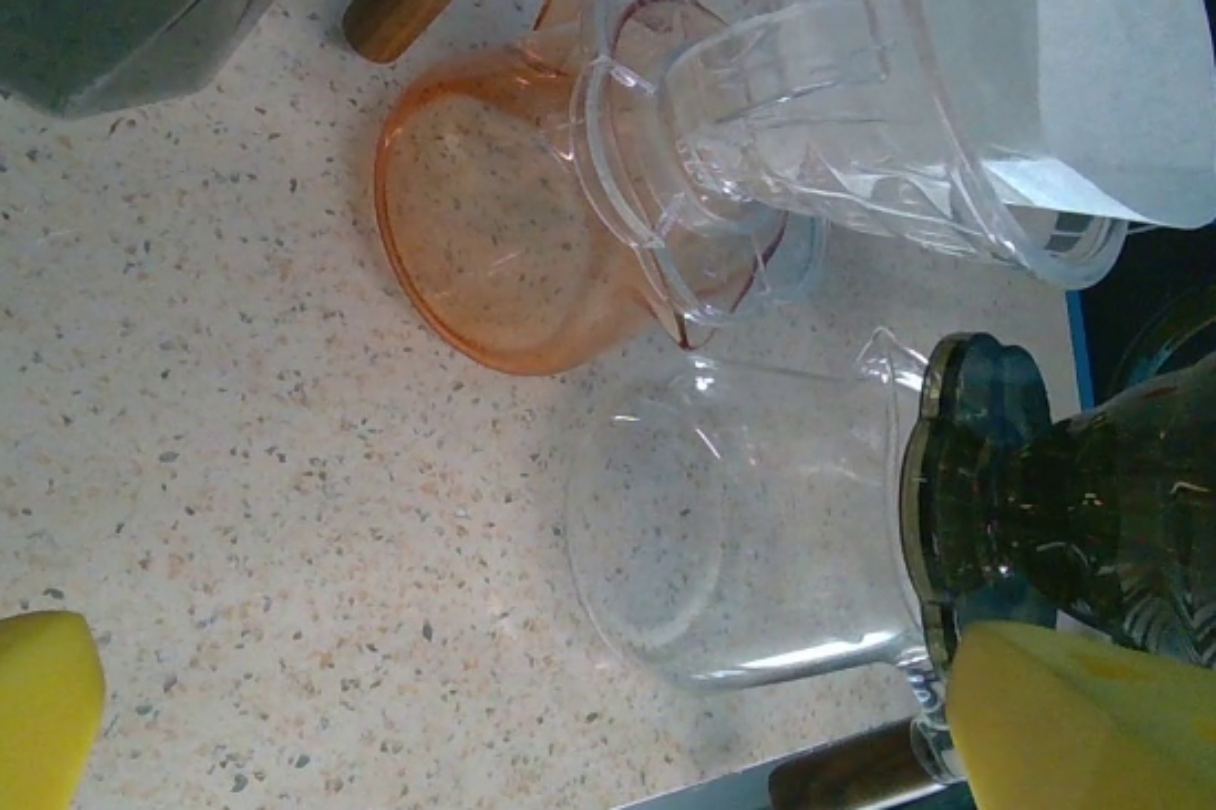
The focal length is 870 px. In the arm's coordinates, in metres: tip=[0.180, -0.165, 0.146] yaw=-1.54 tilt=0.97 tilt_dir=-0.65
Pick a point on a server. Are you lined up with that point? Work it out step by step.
Server: at (732, 527)
Going straight down, the gripper lands at: (112, 598)
Offset right in the picture ≈ 0.236 m
Offset up in the picture ≈ 0.019 m
Picture right, in the arm's axes = (cos(yaw), sin(yaw)) = (cos(-1.54), sin(-1.54)) = (0.031, -1.000)
Picture up, in the arm's axes = (-sin(yaw), cos(yaw)) = (1.000, 0.031)
Move = offset right × picture right + offset up × picture up = 0.236 × (0.031, -1.000) + 0.019 × (1.000, 0.031) = (0.026, -0.235) m
Target = tip + move = (0.180, -0.165) + (0.026, -0.235) = (0.206, -0.400) m
Length of the move = √(0.026² + (-0.235)²) = 0.236 m
Lined up (within 0.02 m)? 0.236 ≥ 0.02, so no
